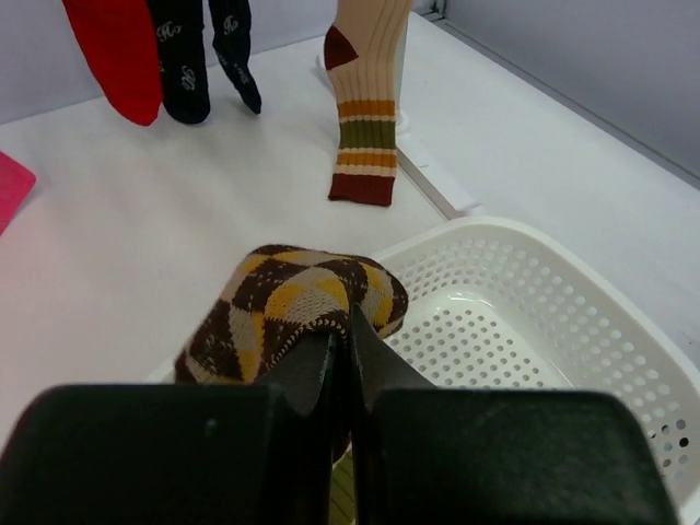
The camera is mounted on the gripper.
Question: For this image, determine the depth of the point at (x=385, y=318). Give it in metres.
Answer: 0.161 metres.

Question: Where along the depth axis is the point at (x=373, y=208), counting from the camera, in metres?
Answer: 0.479 metres.

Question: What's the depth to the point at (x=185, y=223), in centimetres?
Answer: 45.3 centimetres.

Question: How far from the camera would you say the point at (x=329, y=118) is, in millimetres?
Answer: 577 millimetres.

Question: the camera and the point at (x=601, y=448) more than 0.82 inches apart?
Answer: Yes.

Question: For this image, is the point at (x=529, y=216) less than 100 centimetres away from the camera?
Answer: Yes.

